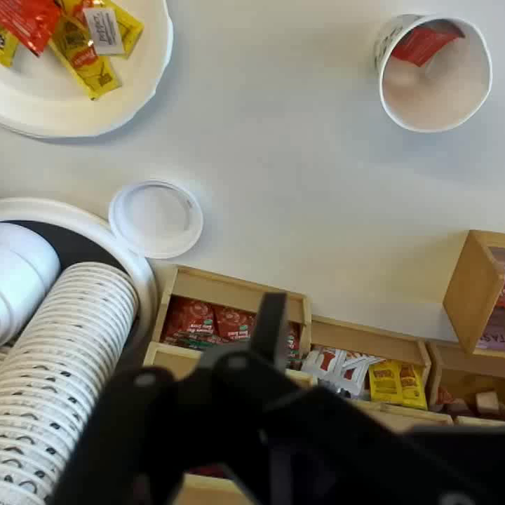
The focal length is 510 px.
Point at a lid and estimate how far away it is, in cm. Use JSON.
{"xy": [153, 207], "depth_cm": 53.5}
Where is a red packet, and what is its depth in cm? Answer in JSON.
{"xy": [422, 43], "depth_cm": 43.5}
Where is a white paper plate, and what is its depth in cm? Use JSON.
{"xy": [29, 95], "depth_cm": 47.0}
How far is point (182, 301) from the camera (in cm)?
55.6
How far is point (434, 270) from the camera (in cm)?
62.1
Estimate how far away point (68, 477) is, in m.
0.082
